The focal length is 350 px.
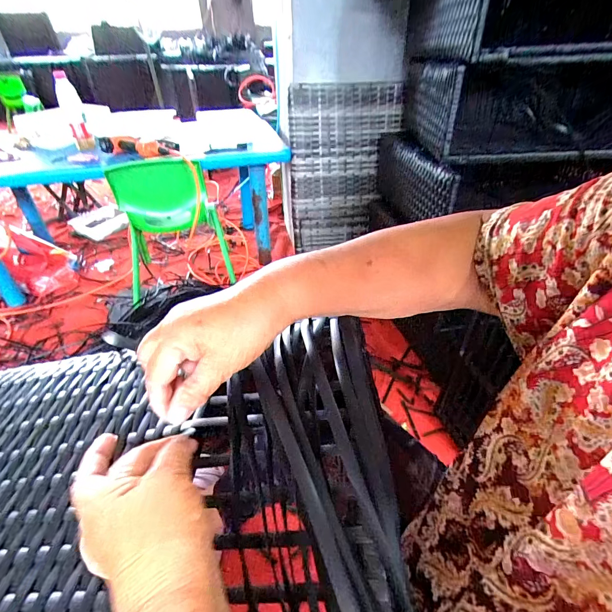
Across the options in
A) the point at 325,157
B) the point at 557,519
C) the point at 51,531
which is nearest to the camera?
the point at 557,519

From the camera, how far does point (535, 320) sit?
0.27 metres

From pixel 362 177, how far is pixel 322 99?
10.78 inches

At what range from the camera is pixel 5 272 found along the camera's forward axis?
4.091 ft

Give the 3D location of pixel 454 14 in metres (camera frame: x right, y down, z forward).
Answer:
(0.329, -0.644, 0.767)

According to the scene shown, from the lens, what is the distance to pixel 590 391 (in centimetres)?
19.3

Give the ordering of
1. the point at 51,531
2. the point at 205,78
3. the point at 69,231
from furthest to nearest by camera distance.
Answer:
the point at 205,78
the point at 69,231
the point at 51,531

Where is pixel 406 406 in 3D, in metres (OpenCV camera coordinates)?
(0.268, 0.269, 0.925)

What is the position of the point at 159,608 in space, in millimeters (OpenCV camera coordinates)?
(-65, 134, 153)

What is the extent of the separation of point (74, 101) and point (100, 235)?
67.9 centimetres

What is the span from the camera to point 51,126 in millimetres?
1201

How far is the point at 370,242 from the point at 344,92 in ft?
3.43

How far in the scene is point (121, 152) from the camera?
3.623 ft

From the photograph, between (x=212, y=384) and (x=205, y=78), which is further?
(x=205, y=78)

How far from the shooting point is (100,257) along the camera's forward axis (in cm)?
154.9

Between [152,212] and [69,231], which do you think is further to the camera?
[69,231]

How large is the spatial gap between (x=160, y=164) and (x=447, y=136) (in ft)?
2.61

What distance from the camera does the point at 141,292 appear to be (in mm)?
1307

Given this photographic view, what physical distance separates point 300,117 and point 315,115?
0.05 m

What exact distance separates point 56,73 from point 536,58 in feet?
4.52

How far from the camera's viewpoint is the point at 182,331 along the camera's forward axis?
239mm

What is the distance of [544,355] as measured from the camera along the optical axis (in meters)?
0.23
